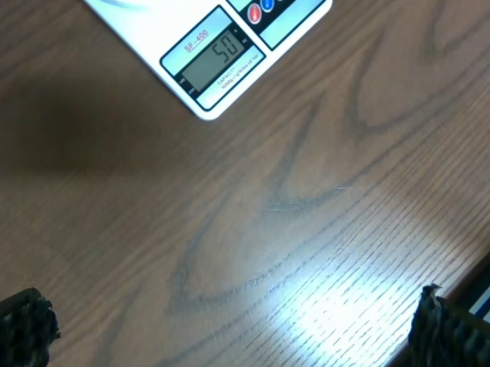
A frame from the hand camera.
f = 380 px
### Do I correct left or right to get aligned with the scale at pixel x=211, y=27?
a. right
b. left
b

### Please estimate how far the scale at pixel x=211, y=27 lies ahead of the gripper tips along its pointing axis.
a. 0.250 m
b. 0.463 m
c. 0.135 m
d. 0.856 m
a

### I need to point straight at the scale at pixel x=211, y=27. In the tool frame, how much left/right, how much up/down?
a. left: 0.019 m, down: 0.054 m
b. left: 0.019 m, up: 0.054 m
b

